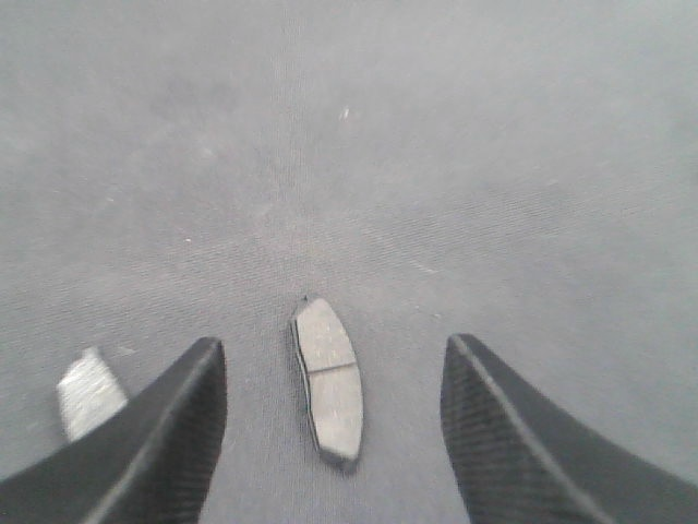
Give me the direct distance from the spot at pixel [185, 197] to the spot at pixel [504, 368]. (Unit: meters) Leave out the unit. 0.330
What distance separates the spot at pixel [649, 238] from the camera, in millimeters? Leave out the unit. 433
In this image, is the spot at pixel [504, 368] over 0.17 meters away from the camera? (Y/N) N
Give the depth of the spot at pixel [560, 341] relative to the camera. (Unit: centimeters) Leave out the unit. 38.1
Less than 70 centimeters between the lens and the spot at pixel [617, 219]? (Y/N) Y
